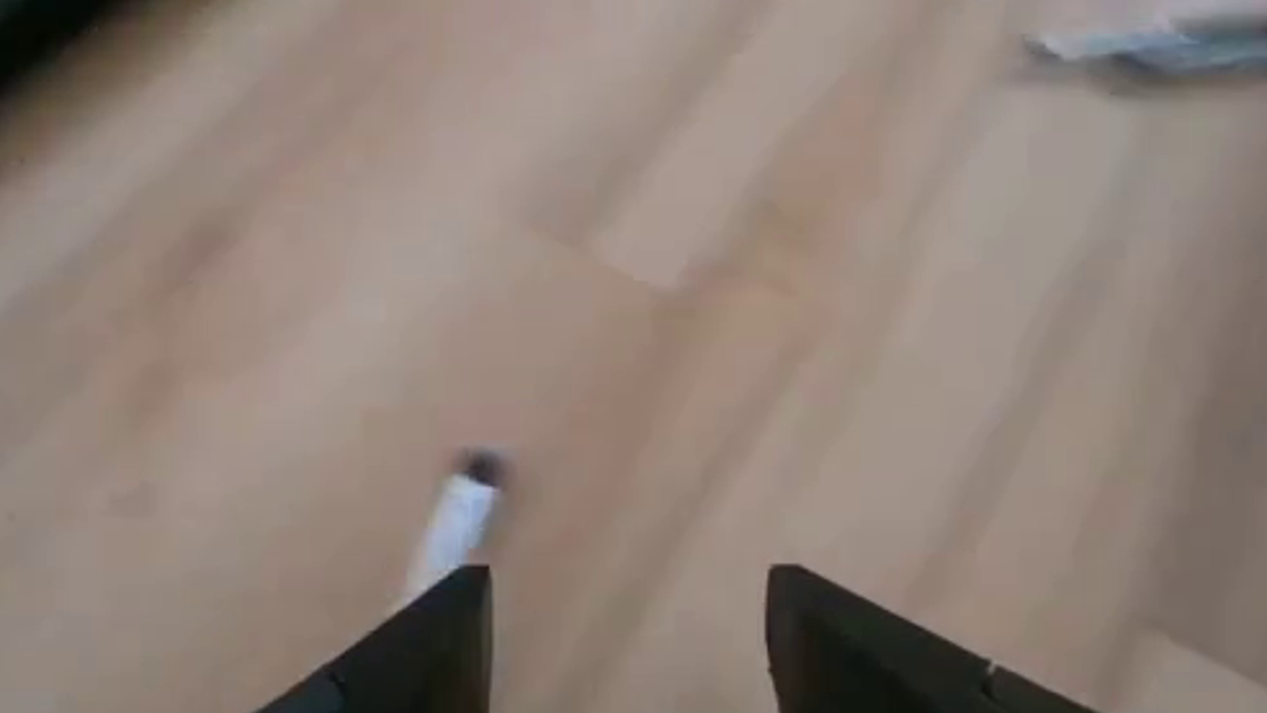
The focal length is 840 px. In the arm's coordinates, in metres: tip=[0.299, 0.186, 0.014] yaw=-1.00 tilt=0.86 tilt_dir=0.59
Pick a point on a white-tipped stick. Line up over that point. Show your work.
White-tipped stick: at (457, 518)
Where the gripper would land: (625, 663)
Gap right in the picture ≈ -0.028 m
Gap up in the picture ≈ 0.024 m
Picture right, in the arm's axes = (cos(yaw), sin(yaw)) = (cos(-1.00), sin(-1.00)) = (0.540, -0.841)
Picture up, in the arm's axes = (-sin(yaw), cos(yaw)) = (0.841, 0.540)
Move = gap right · picture right + gap up · picture up = -0.028 · (0.540, -0.841) + 0.024 · (0.841, 0.540) = (0.005, 0.037) m
New position = tip + move = (0.299, 0.186) + (0.005, 0.037) = (0.304, 0.223) m
Length of the move = √(0.005² + 0.037²) = 0.037 m
Lined up before moving (within 0.02 m)? 0.037 ≥ 0.02, so no
